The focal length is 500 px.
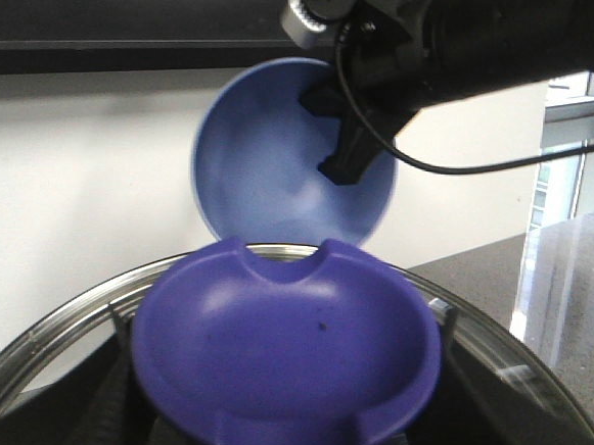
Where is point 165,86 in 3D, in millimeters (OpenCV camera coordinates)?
(-125, -129, 471)

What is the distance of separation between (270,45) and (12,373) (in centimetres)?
36.2

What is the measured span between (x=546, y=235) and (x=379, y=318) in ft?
2.766

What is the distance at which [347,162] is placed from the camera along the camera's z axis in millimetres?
290

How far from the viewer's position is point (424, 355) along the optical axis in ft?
0.276

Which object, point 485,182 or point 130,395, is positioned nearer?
point 130,395

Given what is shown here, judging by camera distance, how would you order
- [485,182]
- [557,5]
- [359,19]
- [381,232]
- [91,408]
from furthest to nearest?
1. [485,182]
2. [381,232]
3. [359,19]
4. [557,5]
5. [91,408]

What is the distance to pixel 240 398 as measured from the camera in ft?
0.276

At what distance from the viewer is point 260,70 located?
1.042 feet

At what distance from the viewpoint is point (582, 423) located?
156 mm

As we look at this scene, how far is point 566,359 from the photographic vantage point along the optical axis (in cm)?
54.8

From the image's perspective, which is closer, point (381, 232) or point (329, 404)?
point (329, 404)

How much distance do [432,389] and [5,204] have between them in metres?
0.449

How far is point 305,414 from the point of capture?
8.2 centimetres

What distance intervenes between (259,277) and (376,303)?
0.078 feet

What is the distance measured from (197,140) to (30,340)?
0.179 metres

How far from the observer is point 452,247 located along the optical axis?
0.772m

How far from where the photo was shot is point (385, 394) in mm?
84

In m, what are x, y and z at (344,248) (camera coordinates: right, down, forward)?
(0.010, 0.005, 0.106)

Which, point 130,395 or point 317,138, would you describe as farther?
point 317,138

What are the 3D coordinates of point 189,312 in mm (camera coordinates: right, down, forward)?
(-20, 17, 95)

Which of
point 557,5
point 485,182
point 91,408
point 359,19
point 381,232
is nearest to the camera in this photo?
point 91,408

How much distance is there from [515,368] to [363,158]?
0.492ft
